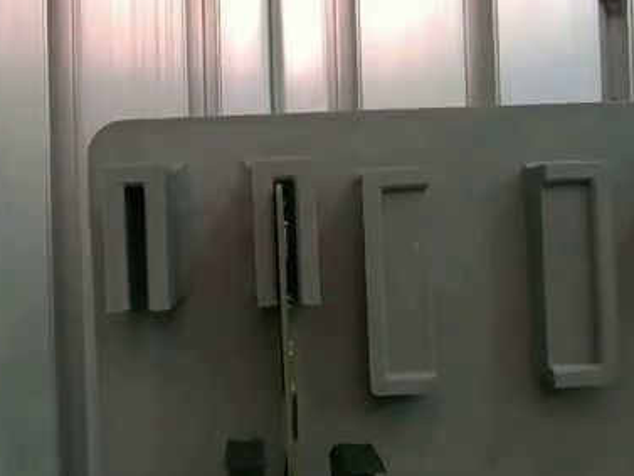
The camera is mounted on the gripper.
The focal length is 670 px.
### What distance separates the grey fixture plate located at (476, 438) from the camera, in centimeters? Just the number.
18.9

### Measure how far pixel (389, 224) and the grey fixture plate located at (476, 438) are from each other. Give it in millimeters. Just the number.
65

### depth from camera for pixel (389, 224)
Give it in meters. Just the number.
0.175

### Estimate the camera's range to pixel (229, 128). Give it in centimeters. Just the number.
17.9

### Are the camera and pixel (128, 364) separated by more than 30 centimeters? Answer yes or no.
No

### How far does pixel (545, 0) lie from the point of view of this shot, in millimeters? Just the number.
195

